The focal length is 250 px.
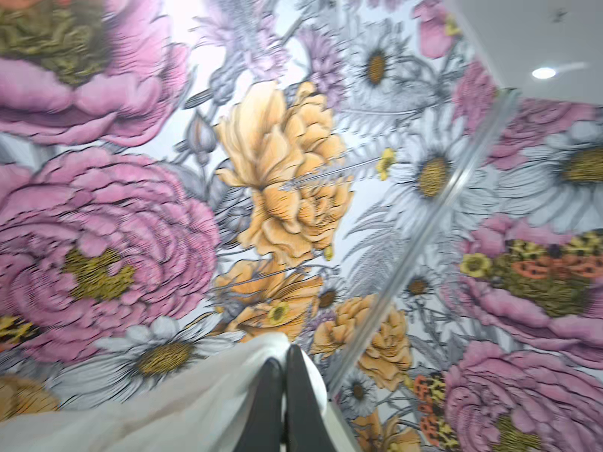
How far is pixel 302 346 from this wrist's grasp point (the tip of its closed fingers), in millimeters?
694

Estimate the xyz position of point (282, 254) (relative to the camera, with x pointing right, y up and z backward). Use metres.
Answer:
(-0.043, -0.056, -0.550)

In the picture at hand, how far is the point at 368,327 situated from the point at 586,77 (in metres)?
0.74

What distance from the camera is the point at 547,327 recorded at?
54.5 cm

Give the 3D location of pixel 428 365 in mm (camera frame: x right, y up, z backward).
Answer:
(326, -337, -693)

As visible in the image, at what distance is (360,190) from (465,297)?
0.37 metres

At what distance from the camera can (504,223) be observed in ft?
2.06

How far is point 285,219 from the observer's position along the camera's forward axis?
51.4 cm

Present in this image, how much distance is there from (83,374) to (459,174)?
3.073 ft

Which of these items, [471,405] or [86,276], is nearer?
[86,276]

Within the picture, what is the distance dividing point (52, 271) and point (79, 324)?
102mm

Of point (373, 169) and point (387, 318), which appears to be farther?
point (387, 318)

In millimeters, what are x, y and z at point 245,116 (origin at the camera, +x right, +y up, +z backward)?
(-91, 162, -392)

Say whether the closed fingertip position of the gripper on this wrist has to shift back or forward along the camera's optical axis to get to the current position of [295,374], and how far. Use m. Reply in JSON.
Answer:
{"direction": "back", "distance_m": 0.017}

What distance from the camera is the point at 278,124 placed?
0.42m

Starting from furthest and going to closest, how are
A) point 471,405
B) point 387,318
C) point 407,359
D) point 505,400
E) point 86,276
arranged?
point 387,318, point 407,359, point 471,405, point 505,400, point 86,276

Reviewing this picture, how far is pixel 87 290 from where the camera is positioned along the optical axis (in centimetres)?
38.0

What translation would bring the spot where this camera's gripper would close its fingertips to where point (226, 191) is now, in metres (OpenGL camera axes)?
(-0.124, 0.105, -0.332)

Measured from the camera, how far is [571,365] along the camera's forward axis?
51.2 centimetres

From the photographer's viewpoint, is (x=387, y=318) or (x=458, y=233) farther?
(x=387, y=318)

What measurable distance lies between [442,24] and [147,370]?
86.9 centimetres

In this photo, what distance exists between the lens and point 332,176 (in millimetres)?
527

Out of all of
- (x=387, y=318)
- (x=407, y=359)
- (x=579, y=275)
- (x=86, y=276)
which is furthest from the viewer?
(x=387, y=318)

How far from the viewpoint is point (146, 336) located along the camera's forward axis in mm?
466

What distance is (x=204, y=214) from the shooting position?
425 millimetres

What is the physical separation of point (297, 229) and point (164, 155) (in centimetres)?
28.4

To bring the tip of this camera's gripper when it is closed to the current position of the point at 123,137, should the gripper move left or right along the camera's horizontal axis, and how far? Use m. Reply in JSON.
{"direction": "left", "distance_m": 0.234}
